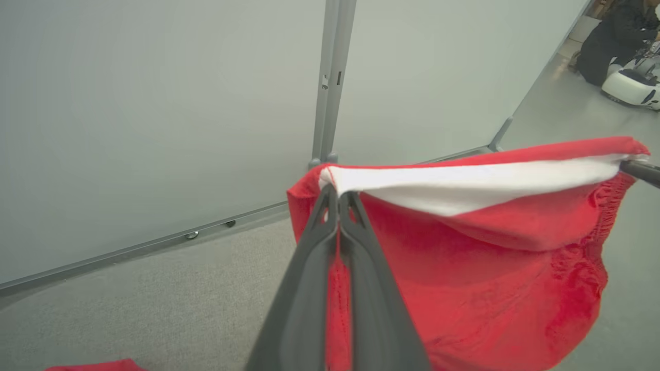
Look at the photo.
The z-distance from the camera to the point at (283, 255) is 14 inches.
